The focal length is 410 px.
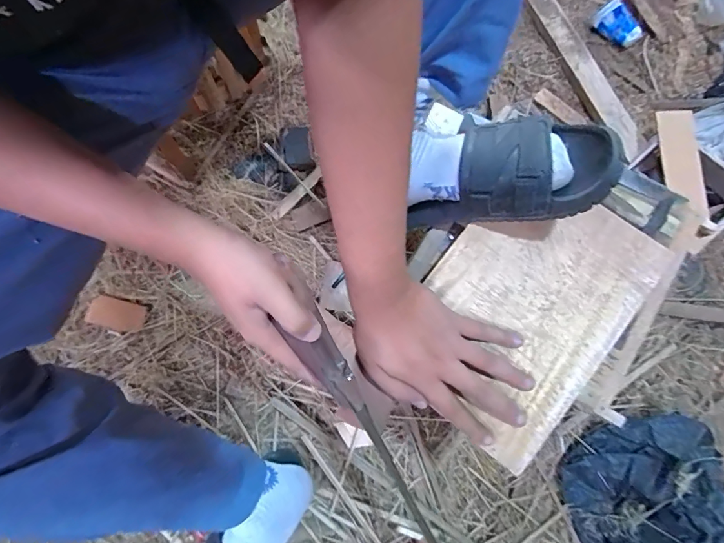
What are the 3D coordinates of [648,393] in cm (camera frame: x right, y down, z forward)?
(46.6, 19.9, 67.0)

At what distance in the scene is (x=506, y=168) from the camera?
398mm

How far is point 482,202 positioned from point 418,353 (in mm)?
165

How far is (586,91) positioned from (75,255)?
911 mm

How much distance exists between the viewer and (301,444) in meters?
0.673

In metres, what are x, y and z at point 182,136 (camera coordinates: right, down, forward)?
(-0.343, -0.259, 0.789)

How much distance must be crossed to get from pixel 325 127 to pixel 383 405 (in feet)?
1.651

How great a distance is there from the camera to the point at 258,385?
685 millimetres

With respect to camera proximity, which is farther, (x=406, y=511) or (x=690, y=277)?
(x=690, y=277)

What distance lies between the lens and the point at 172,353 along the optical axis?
70.3 centimetres

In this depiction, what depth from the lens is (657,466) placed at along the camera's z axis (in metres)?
0.575

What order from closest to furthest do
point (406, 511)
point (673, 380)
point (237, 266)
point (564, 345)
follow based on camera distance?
point (237, 266), point (564, 345), point (406, 511), point (673, 380)

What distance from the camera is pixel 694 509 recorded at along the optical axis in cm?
58.9

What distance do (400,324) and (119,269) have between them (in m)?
0.573

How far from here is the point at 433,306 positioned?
41.1cm

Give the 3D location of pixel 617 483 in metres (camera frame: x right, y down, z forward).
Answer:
(0.371, 0.308, 0.598)

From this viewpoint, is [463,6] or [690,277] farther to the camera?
[690,277]

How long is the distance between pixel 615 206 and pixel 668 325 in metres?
0.354

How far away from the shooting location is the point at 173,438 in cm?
46.9

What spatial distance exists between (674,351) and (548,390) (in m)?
0.440

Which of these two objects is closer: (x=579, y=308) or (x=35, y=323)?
(x=35, y=323)

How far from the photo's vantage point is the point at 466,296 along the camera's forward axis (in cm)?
44.5

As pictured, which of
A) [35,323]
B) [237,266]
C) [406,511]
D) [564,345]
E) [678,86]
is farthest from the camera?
[678,86]
